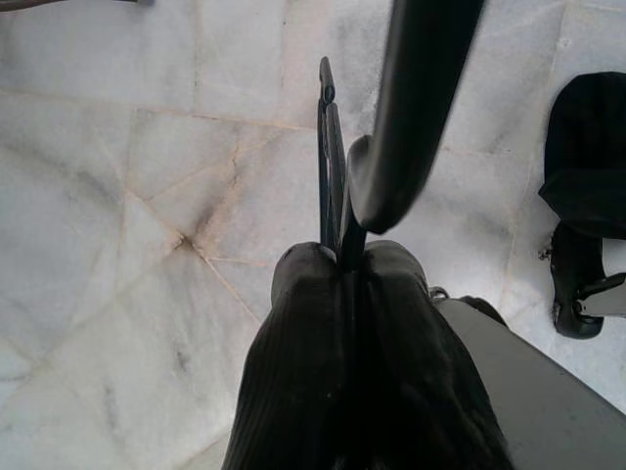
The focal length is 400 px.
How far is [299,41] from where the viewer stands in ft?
2.046

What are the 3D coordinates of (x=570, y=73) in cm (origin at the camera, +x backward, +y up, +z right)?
(-59.6, 24.2, 38.1)

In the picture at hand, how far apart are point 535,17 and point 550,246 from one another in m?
0.346

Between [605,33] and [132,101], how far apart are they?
2.435 feet

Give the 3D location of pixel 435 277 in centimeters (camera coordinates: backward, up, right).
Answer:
(-62.9, -6.8, 18.7)

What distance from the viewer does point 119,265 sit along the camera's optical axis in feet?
2.220

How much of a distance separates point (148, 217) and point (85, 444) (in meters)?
0.419

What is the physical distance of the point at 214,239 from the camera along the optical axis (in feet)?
2.157

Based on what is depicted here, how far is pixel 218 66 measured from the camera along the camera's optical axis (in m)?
0.637

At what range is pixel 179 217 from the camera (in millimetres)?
663

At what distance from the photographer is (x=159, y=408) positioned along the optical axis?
0.684m

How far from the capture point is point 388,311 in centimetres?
6.7

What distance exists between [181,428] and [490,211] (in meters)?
0.629

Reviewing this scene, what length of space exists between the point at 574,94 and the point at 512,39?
0.127m

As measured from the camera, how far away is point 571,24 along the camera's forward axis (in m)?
0.589

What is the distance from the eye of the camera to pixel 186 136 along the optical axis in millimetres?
652

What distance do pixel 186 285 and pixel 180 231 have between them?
91 millimetres

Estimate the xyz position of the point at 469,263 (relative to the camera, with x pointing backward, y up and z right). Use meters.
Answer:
(-0.622, -0.046, 0.237)
